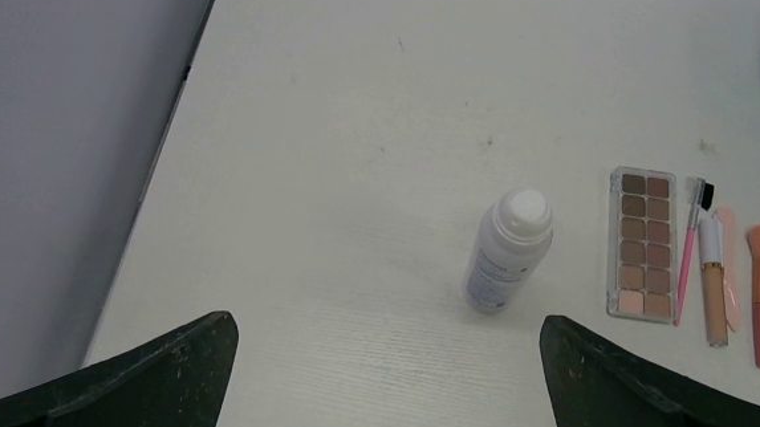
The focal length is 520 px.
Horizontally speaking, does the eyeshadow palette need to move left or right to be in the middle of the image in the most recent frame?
left

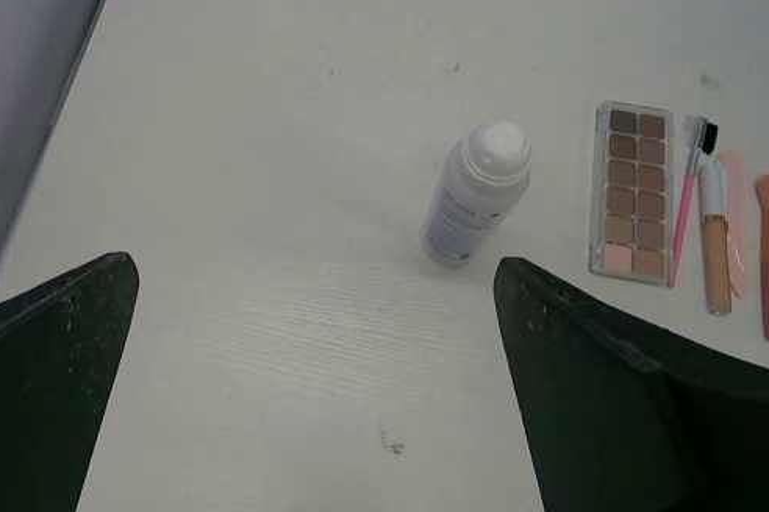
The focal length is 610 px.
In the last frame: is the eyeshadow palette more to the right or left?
right

